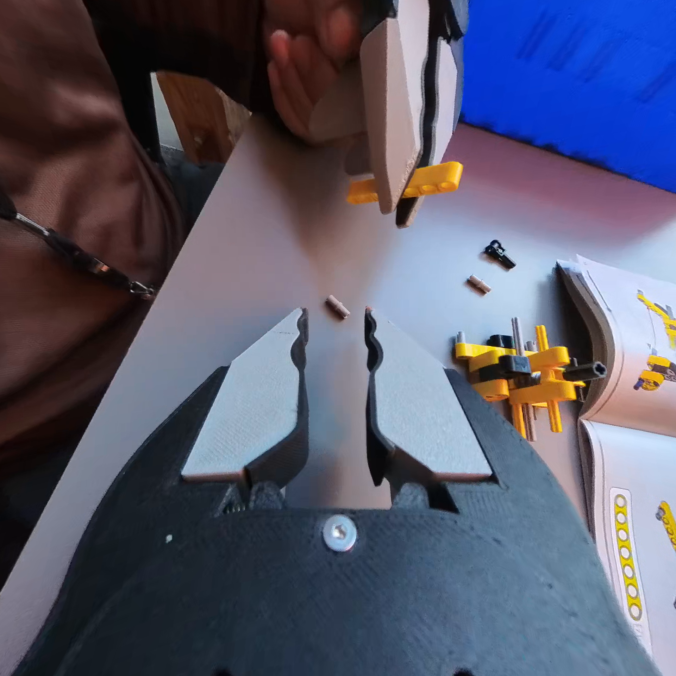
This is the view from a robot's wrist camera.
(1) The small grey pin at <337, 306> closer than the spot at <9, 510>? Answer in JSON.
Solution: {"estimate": true}
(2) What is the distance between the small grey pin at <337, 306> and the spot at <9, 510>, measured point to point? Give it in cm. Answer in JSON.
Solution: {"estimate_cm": 28.9}
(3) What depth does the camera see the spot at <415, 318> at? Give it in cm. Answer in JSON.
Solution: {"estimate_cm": 17.8}
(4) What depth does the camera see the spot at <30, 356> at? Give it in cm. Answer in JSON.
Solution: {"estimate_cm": 17.6}
